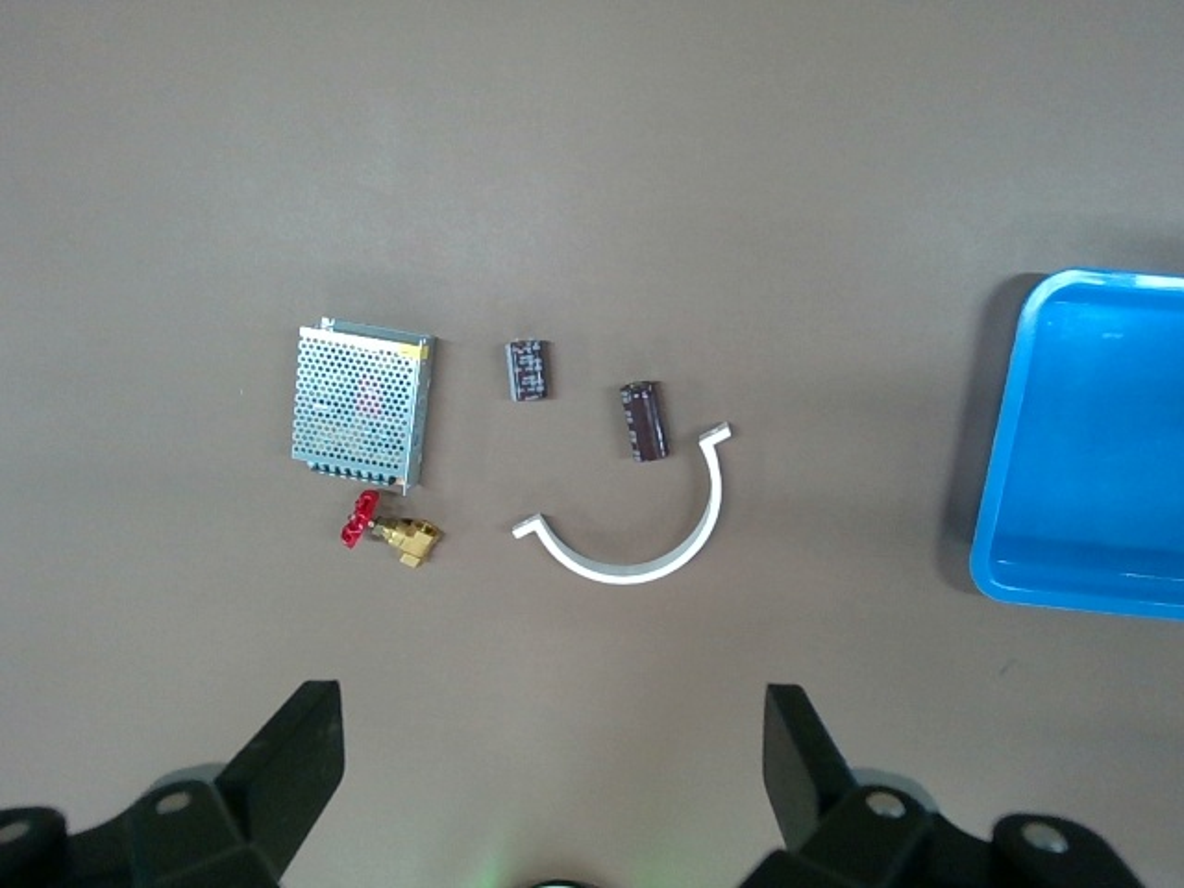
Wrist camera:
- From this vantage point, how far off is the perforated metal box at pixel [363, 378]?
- 57.1 centimeters
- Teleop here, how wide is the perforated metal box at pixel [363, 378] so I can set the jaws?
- 10.5 centimeters
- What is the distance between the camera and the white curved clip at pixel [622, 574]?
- 61.0 centimeters
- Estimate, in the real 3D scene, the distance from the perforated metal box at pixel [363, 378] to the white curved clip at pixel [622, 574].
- 26.7 centimeters
